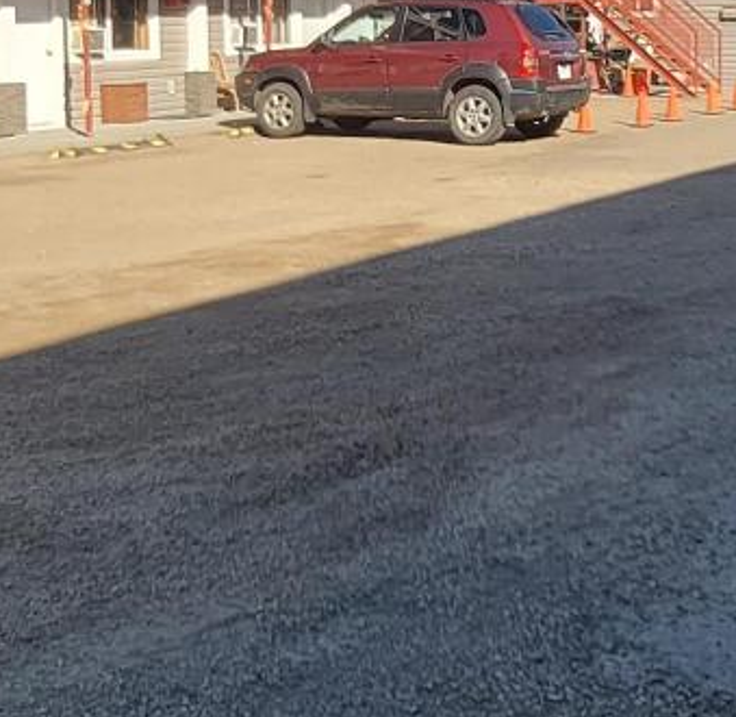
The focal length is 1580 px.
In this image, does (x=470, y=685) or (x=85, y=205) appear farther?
(x=85, y=205)

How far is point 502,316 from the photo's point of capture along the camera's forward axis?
9.02 metres

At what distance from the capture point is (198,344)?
8.48 metres

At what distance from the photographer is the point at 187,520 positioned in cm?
560

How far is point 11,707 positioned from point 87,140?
1750 cm

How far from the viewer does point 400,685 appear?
419cm

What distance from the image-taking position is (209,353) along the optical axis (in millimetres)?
8262

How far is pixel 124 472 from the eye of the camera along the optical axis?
6.18m

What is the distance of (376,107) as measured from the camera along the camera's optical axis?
808 inches

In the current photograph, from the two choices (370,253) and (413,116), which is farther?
(413,116)

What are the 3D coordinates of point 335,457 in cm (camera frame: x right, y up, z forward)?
(-12, -38, 631)

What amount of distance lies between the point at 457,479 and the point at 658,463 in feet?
2.62

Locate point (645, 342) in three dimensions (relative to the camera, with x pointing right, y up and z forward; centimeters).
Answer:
(146, 8, 825)

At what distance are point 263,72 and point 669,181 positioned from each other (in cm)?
741

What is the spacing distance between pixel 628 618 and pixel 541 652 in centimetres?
35

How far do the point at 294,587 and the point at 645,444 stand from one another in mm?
1996

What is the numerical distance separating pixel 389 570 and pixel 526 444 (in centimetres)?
151

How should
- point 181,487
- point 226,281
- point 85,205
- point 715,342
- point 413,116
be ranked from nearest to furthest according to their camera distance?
point 181,487, point 715,342, point 226,281, point 85,205, point 413,116

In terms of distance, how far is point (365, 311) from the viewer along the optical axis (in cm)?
927

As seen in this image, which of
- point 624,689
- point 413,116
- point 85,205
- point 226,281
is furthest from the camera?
point 413,116

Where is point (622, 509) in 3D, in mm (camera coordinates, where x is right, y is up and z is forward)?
(889, -526, 5535)

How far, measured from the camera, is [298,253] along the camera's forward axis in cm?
1154

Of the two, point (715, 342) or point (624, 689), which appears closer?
point (624, 689)
